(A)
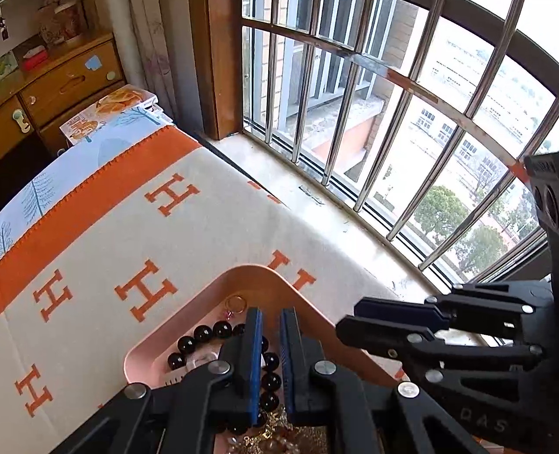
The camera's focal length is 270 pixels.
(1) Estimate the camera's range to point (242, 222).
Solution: Measured from the camera, point (242, 222) is 10.2 inches away.
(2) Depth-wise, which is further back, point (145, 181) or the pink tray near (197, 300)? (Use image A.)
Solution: Comparing how far point (145, 181) and the pink tray near (197, 300) are from the camera, the farther is point (145, 181).
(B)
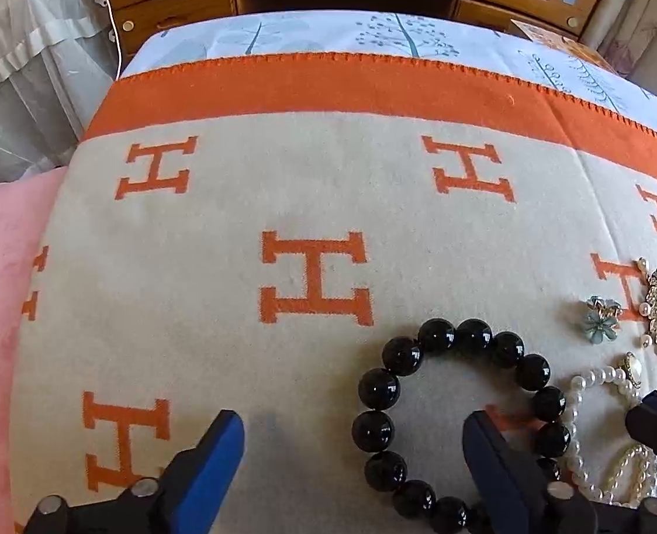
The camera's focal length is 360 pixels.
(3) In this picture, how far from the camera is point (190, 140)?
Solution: The estimated depth of point (190, 140) from the camera is 7.6 inches.
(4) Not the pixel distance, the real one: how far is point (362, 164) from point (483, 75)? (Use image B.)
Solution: The direct distance between point (362, 164) and point (483, 75) works out to 5.9 inches.
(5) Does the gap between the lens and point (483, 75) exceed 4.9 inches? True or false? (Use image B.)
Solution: true
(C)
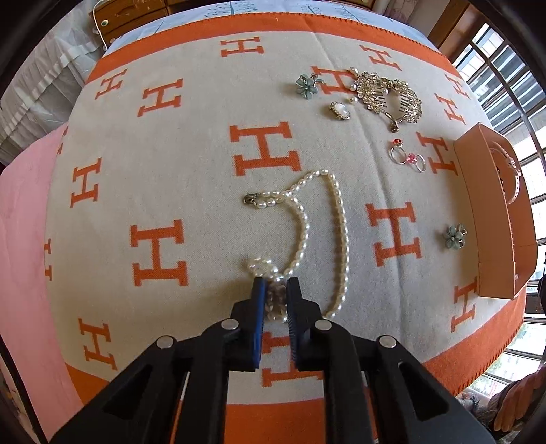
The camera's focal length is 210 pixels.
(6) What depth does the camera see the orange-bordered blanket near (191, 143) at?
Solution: The picture puts the orange-bordered blanket near (191, 143) at a depth of 5.6 inches.
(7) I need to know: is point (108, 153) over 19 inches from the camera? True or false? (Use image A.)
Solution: false
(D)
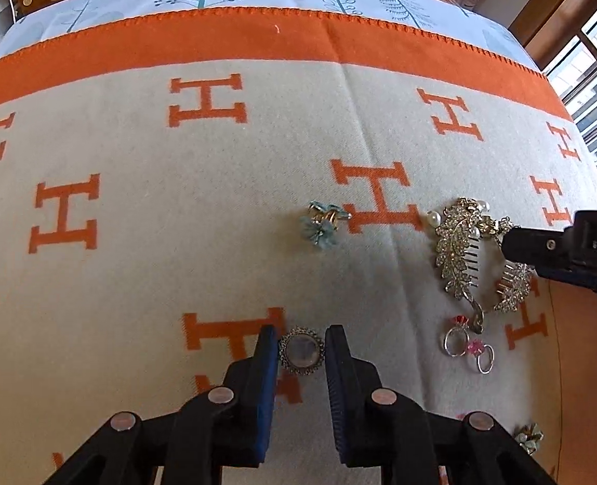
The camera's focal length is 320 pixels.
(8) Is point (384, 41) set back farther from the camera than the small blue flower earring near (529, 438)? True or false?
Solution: true
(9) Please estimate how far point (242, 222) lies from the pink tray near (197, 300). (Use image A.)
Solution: The segment joining point (242, 222) and the pink tray near (197, 300) has a length of 4.0 inches.
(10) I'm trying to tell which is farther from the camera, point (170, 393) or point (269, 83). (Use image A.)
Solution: Of point (170, 393) and point (269, 83), the one with the larger depth is point (269, 83).
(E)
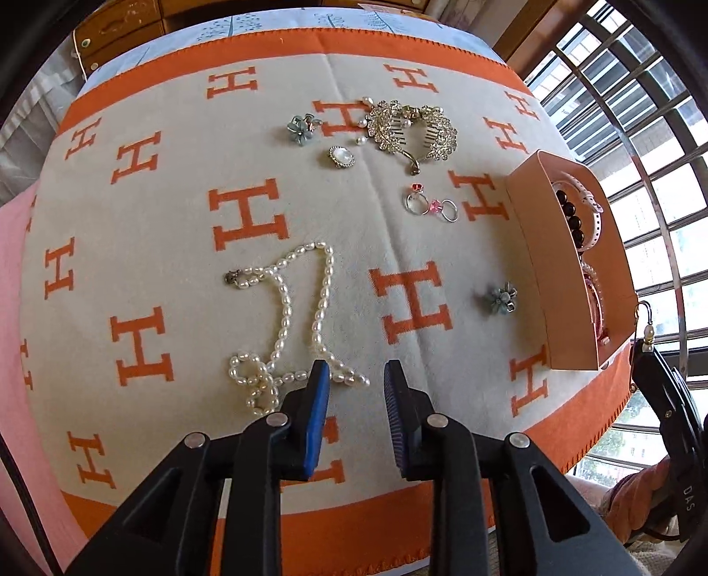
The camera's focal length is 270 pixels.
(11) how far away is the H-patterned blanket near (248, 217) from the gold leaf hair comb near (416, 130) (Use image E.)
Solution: The gold leaf hair comb near (416, 130) and the H-patterned blanket near (248, 217) sit about 5.6 inches from each other.
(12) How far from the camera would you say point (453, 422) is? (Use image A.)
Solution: Looking through the camera, point (453, 422) is about 1.8 inches away.
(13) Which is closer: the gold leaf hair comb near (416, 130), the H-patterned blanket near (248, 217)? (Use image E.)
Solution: Between the gold leaf hair comb near (416, 130) and the H-patterned blanket near (248, 217), the one closer to the camera is the H-patterned blanket.
